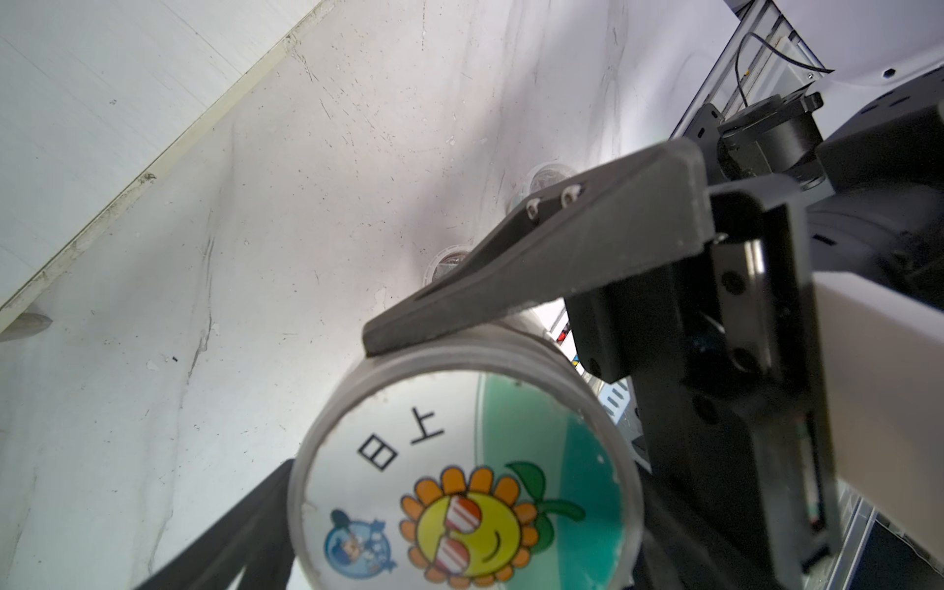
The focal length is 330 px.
Up or down relative to the camera picture to get the arm pointing at the sunflower-lidded jar? Use a full sentence.
=> In the wrist camera frame, the gripper points at the sunflower-lidded jar by going up.
